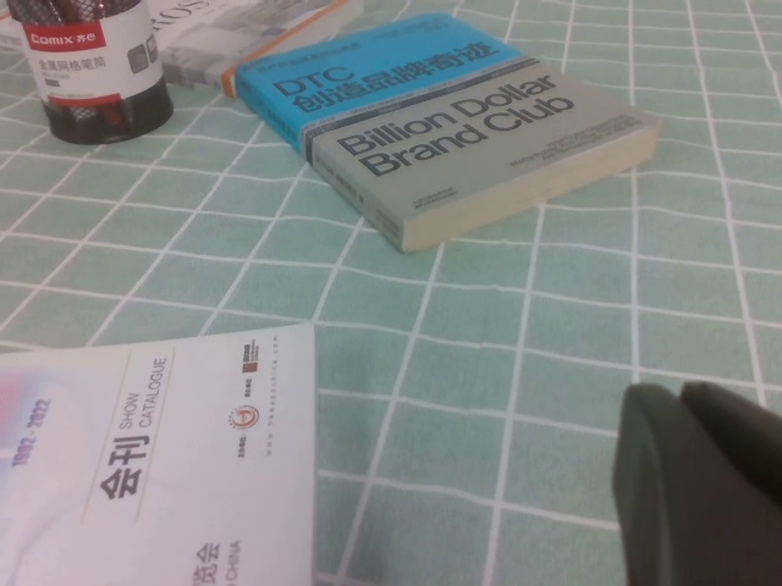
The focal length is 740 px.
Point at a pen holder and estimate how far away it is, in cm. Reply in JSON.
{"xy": [91, 49], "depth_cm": 45.6}
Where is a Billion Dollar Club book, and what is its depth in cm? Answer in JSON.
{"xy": [444, 131], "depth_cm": 42.5}
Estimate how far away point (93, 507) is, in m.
0.257
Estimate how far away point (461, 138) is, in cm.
41.8
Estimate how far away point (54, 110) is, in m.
0.482
